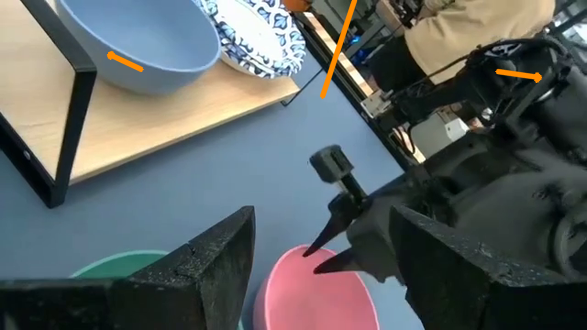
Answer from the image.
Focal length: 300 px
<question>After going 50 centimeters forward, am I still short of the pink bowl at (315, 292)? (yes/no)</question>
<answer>no</answer>
